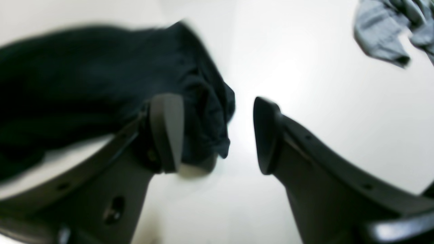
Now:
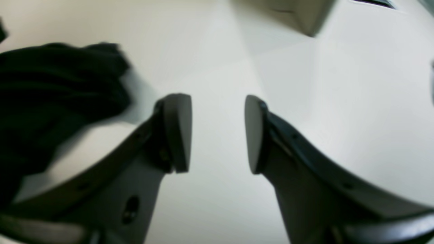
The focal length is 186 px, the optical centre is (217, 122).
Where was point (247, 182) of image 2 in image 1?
hidden
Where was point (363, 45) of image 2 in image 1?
out of view
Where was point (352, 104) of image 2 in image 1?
[272, 51]
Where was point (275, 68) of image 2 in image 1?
[192, 24]
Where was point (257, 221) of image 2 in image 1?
[181, 183]
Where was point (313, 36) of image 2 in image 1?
out of view
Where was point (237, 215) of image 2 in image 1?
[160, 183]
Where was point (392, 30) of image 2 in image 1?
out of view
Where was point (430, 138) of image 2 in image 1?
[341, 71]
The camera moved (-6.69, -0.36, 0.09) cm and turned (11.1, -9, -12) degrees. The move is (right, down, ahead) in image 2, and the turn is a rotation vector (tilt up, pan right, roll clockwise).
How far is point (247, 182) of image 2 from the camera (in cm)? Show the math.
Match in image 1: hidden, so can't triangulate
Depth ≈ 21.2 cm
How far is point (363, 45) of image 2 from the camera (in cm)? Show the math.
Match in image 1: out of view, so can't triangulate
Depth ≈ 41.1 cm
